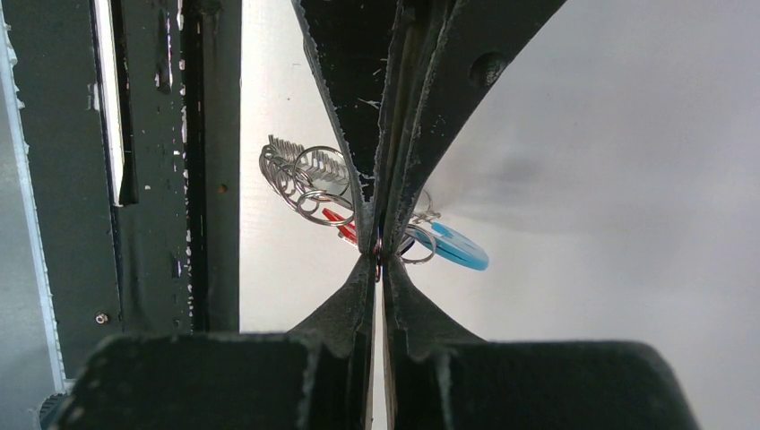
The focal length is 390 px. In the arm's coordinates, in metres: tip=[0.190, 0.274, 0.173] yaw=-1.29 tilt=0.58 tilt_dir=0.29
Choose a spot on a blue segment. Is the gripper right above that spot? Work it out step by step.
Blue segment: pixel (468, 259)
Where the gripper would land: (380, 172)
Error right in the image ≈ 0.075 m
Error up in the image ≈ -0.076 m
Image right, in the arm's axes = (cos(yaw), sin(yaw)) = (cos(-1.29), sin(-1.29)) = (0.277, -0.961)
Image up, in the arm's axes = (-sin(yaw), cos(yaw)) = (0.961, 0.277)
Move = error right × image right + error up × image up = 0.075 × (0.277, -0.961) + (-0.076) × (0.961, 0.277) = (-0.052, -0.093) m
Goal = tip + move = (0.190, 0.274) + (-0.052, -0.093) = (0.138, 0.181) m
Distance to move = √((-0.052)² + (-0.093)²) = 0.107 m
Lined up (within 0.02 m)? 0.107 ≥ 0.02, so no
